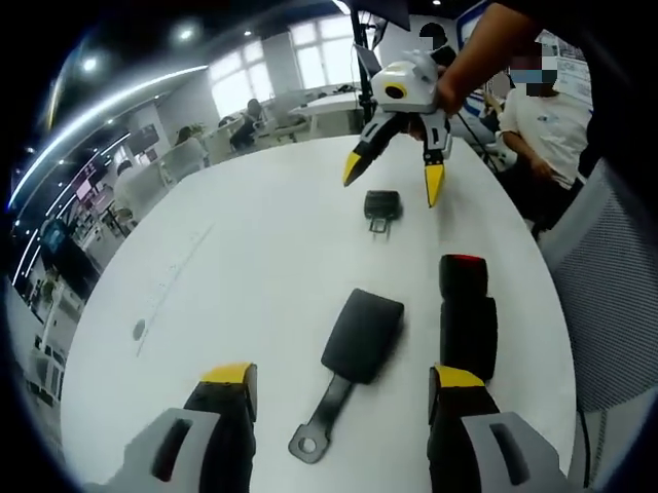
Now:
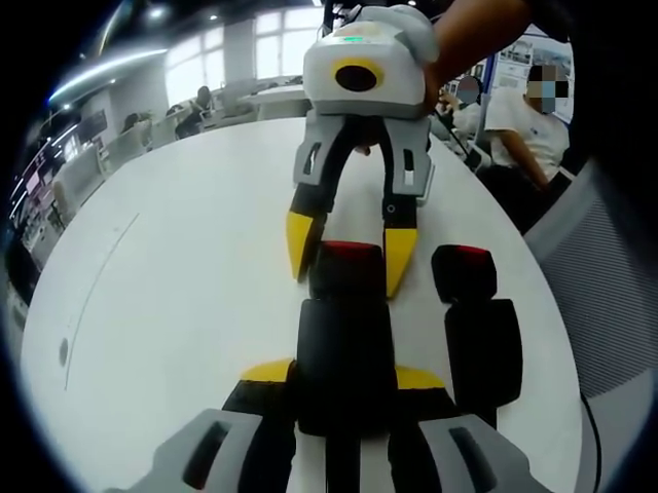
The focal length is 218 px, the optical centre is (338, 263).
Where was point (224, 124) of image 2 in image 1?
[279, 135]
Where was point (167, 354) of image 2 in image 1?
[242, 327]
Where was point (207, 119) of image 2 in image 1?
[260, 129]
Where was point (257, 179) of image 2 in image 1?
[313, 199]
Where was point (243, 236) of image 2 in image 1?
[303, 247]
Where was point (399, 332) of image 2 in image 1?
[407, 318]
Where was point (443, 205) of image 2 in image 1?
[464, 219]
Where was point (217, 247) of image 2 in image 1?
[283, 254]
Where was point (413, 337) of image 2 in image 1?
[417, 323]
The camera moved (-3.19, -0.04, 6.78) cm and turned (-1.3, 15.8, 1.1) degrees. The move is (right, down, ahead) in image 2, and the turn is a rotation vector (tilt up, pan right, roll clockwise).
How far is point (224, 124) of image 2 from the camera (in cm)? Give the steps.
Same point in image 1: (279, 135)
Lens distortion: too large to triangulate
Estimated depth: about 220.0 cm
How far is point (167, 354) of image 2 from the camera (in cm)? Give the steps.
Same point in image 1: (242, 327)
Lens distortion: too large to triangulate
Estimated depth: about 11.9 cm
